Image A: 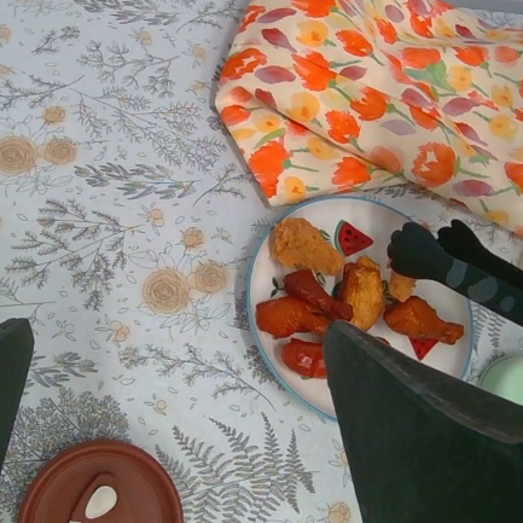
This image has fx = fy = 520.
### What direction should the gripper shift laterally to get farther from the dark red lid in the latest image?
right

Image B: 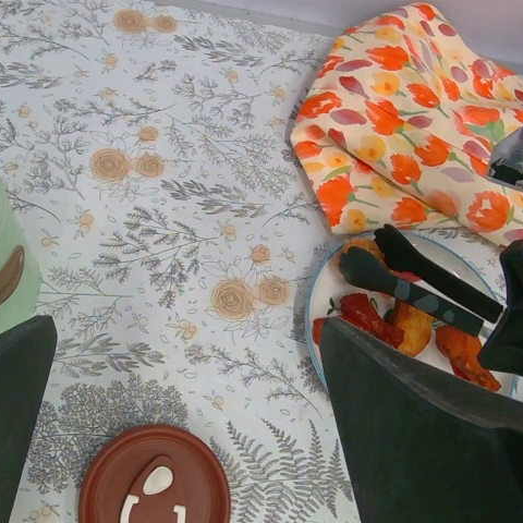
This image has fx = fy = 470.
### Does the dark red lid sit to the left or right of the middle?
left

